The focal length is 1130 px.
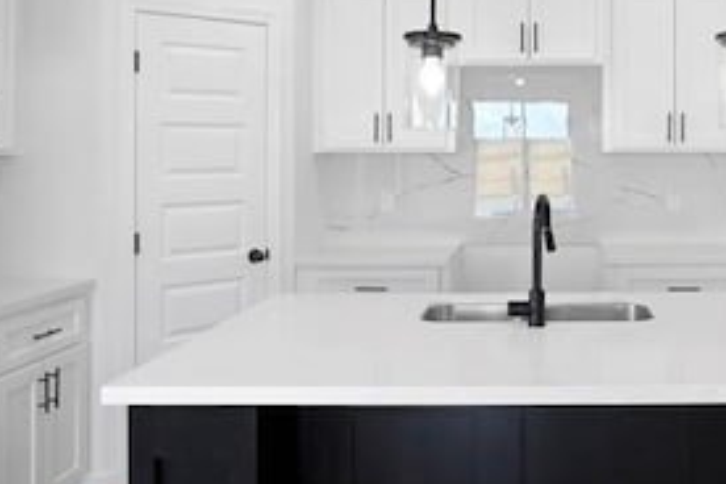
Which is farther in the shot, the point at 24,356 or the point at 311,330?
the point at 24,356

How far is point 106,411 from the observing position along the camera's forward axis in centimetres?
466

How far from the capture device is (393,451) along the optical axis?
8.93 feet

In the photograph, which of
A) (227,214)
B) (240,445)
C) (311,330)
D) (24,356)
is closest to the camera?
(240,445)

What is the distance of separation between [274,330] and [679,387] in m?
1.15

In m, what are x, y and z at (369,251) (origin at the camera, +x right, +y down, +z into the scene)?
(0.04, 0.04, 5.33)

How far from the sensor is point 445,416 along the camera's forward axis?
2.69 meters

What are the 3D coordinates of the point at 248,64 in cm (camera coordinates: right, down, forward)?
(-48, -77, 496)

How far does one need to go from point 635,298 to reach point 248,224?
2.11m

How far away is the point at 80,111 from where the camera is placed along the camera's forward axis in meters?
4.60

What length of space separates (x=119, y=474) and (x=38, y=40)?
1.75 meters

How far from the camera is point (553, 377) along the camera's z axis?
7.51 ft

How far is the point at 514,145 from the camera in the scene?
223 inches

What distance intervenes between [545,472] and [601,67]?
120 inches

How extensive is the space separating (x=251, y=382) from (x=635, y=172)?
369cm

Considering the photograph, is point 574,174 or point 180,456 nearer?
point 180,456

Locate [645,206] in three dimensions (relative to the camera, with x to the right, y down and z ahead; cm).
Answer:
(143, -18, 558)

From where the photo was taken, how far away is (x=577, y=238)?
18.4ft

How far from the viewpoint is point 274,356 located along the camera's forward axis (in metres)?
2.57

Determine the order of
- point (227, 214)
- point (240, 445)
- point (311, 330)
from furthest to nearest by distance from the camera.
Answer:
point (227, 214)
point (311, 330)
point (240, 445)

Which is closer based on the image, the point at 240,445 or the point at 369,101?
the point at 240,445

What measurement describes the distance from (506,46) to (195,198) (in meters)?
1.57

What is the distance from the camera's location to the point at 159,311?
4.74 m
